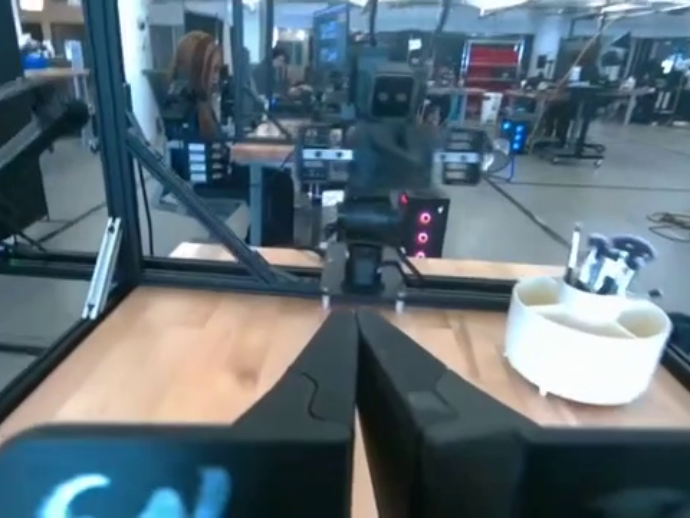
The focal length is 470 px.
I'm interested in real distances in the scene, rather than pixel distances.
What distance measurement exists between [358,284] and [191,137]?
192.3 cm

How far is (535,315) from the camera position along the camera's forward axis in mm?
525

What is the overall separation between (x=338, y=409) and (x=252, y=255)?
0.654 meters

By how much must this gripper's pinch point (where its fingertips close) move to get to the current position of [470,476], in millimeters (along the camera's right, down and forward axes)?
(12, 3, -62)

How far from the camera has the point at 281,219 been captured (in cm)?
212.7

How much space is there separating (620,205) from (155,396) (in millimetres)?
4437

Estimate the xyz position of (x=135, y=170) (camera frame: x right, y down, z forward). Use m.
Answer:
(-0.291, -0.123, 0.629)

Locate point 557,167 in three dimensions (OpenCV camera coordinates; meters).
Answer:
(2.047, -0.887, 4.738)

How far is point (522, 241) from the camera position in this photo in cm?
339.2

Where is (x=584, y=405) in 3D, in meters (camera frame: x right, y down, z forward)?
(0.264, 0.162, 0.541)

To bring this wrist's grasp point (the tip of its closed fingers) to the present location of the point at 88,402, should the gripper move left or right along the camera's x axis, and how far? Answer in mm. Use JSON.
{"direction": "left", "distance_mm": 267}

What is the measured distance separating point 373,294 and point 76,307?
42.5cm

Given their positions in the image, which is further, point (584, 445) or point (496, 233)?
point (496, 233)

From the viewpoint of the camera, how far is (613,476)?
0.037 m

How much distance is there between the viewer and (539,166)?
15.515 ft

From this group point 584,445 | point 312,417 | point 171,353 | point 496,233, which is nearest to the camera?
point 584,445

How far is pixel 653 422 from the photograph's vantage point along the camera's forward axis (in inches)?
20.78

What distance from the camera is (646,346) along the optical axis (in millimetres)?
491

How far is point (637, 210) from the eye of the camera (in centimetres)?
403.3

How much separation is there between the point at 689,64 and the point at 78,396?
5.751 metres

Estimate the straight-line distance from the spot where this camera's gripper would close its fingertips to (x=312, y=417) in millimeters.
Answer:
50

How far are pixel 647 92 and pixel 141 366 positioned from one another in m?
5.490

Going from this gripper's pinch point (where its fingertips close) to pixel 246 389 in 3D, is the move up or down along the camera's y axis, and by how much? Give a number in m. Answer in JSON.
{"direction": "down", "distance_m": 0.125}

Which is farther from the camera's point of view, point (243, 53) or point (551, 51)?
point (551, 51)

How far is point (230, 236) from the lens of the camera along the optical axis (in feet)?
2.242

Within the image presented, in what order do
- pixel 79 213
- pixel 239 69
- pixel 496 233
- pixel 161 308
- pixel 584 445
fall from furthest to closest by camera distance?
pixel 496 233
pixel 79 213
pixel 239 69
pixel 161 308
pixel 584 445

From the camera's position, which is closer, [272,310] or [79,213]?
[272,310]
